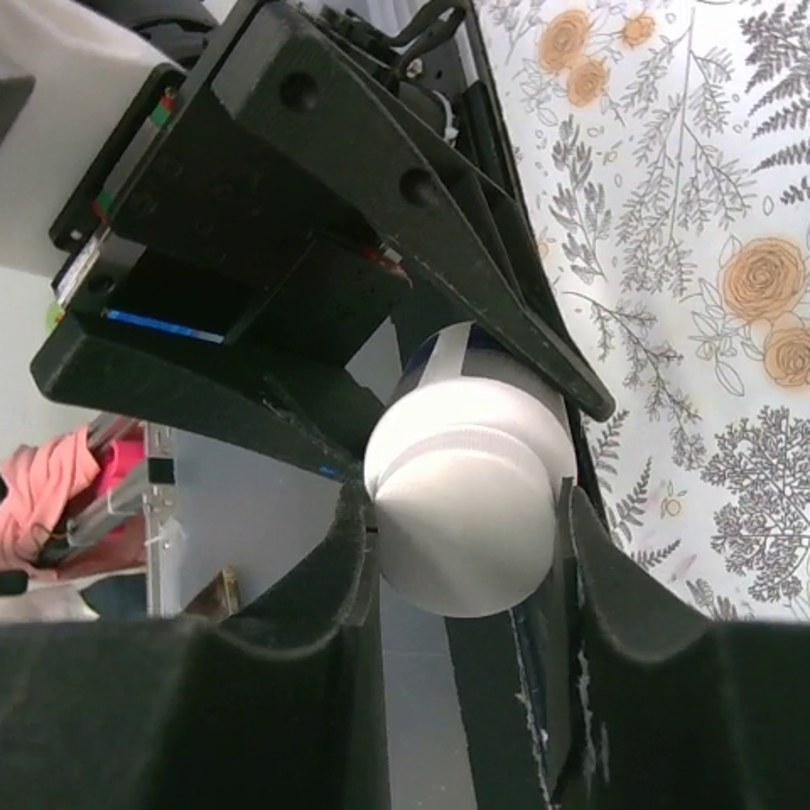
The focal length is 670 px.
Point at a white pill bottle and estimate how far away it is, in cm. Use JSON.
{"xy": [471, 459], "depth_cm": 12.8}
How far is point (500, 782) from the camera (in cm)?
37.4
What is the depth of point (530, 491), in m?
0.130
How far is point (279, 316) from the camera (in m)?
0.192
